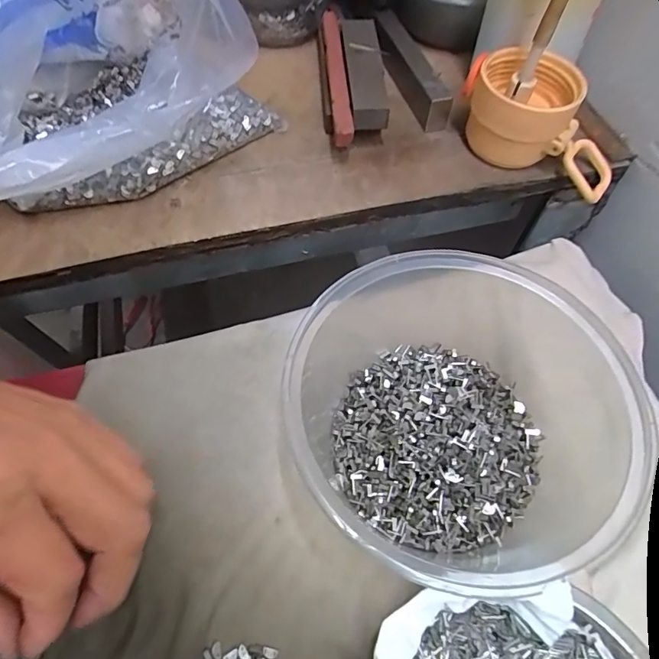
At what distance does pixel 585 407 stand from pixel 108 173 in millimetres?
293

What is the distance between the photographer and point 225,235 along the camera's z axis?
0.287 m

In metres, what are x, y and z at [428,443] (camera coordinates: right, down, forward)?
(0.048, 0.055, 0.227)

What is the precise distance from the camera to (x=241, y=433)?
0.250 meters

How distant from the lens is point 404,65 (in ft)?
1.116

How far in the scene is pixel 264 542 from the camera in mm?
218

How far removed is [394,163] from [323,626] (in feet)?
0.879

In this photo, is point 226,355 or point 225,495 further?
point 226,355

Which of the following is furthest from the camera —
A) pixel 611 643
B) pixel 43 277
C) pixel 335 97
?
pixel 335 97

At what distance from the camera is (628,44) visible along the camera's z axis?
0.318m

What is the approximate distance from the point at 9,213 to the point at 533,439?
32.8 centimetres

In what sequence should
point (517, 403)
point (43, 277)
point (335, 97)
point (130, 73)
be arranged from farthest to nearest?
1. point (130, 73)
2. point (335, 97)
3. point (43, 277)
4. point (517, 403)

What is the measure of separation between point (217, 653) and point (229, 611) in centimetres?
1.5

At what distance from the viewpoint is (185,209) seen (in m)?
0.296

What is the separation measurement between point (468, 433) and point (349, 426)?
0.195ft

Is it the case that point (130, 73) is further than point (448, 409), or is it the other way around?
point (130, 73)

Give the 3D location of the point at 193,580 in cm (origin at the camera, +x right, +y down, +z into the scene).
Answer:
(-6.0, 11.1, 20.7)

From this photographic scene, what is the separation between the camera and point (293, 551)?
0.713 feet

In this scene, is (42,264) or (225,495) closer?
(225,495)

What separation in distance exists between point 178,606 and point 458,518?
130 mm

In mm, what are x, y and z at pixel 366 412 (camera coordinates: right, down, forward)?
(19, 43, 246)

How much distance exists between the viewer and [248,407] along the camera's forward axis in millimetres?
259

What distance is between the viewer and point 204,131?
0.995ft
